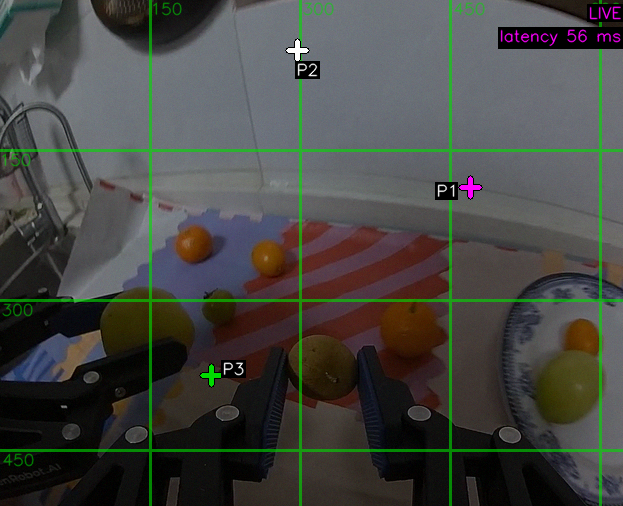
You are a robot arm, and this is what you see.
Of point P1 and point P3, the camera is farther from point P1.
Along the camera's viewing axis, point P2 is 0.237 metres out.
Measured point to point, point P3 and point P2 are 0.282 metres apart.
